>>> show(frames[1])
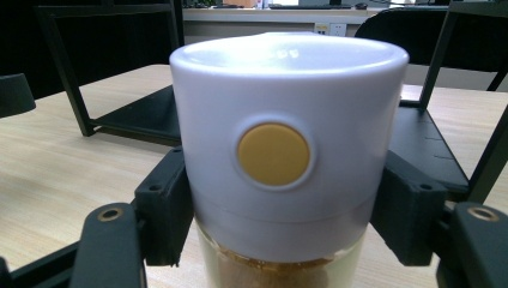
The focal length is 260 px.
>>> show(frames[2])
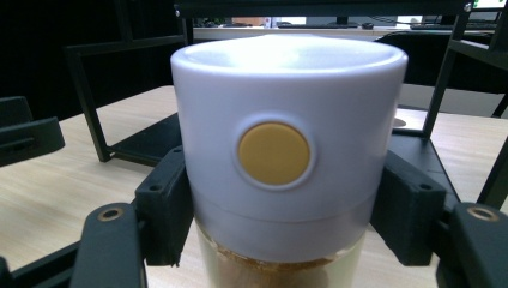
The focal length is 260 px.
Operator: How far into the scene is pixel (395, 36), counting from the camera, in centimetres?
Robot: 81 centimetres
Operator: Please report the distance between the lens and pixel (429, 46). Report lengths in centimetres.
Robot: 79 centimetres
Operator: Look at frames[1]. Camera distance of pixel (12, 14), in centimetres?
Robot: 103 centimetres
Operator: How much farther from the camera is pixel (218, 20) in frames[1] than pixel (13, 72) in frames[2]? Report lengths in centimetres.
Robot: 60 centimetres
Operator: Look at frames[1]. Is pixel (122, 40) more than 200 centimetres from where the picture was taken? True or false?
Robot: false
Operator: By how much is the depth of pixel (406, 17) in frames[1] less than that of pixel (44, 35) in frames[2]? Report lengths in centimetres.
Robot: 26 centimetres
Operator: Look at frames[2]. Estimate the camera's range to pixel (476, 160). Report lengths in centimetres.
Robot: 34 centimetres
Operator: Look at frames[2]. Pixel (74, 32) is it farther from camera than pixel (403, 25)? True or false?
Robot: false
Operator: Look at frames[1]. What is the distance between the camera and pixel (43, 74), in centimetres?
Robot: 117 centimetres
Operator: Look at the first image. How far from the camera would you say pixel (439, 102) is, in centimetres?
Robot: 44 centimetres
